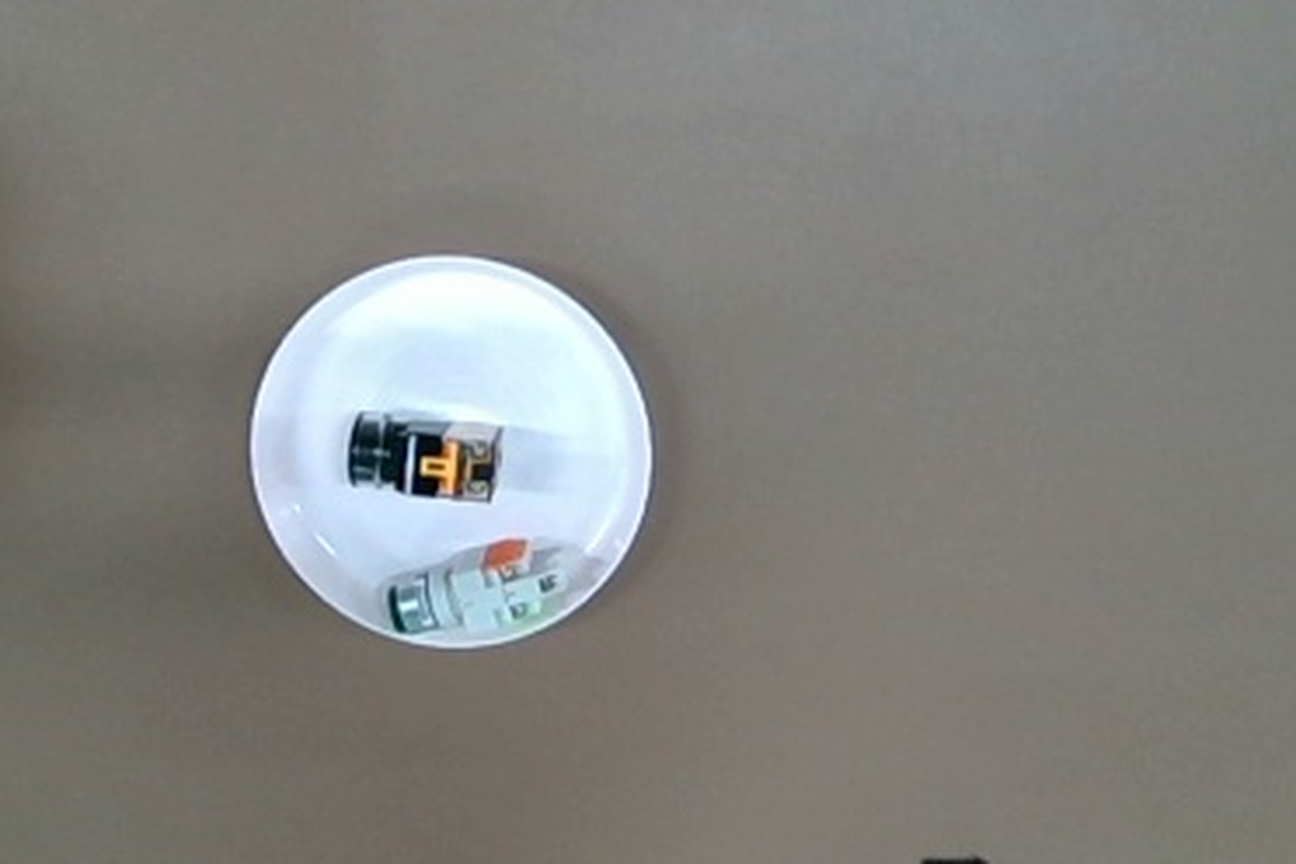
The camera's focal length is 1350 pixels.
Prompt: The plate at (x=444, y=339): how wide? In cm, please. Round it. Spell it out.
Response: Eighteen centimetres

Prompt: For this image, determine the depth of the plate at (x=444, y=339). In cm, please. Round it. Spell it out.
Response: Sixty-two centimetres

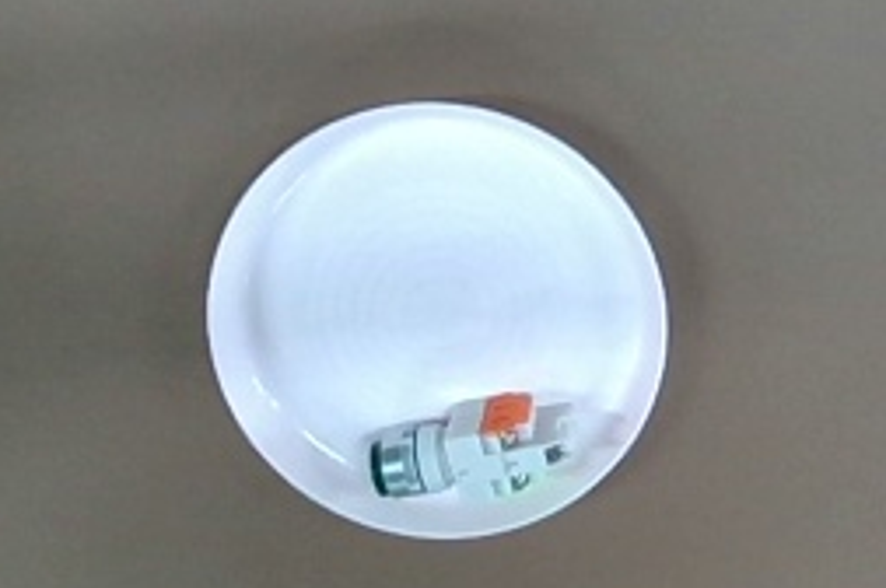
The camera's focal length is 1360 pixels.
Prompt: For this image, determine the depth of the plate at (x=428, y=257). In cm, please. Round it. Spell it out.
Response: Fifty-five centimetres

